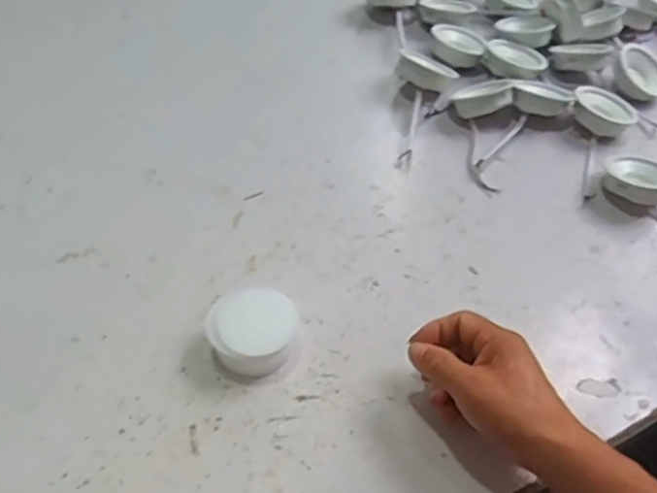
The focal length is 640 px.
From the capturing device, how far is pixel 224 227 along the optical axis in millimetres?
584

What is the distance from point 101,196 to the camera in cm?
61.1

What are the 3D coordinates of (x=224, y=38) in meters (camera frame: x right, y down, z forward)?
(-0.122, -0.245, 0.764)

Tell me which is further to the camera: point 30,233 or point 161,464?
point 30,233

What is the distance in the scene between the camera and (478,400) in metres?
0.40

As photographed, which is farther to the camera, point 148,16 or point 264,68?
point 148,16

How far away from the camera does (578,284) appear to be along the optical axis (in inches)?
21.80

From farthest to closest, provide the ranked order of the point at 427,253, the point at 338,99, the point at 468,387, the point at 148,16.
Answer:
the point at 148,16 > the point at 338,99 > the point at 427,253 > the point at 468,387

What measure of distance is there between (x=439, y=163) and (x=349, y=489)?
345 millimetres

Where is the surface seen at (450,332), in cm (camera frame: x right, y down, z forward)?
(8.8, 6.2, 45.7)

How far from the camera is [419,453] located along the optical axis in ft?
1.50

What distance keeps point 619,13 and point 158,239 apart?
1.995ft

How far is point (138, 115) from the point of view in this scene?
2.245 ft

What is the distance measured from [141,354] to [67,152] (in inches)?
9.80

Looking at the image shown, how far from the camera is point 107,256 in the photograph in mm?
565

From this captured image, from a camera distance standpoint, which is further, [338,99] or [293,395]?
[338,99]

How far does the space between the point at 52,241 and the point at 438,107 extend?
0.41 meters

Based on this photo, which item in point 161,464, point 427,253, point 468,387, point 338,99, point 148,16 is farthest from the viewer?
point 148,16

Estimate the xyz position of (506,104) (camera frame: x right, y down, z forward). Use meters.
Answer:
(0.187, -0.150, 0.665)

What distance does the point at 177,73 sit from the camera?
0.73 m

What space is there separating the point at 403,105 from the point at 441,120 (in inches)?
1.91

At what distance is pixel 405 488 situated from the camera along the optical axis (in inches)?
17.42

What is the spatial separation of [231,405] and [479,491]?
0.615 ft
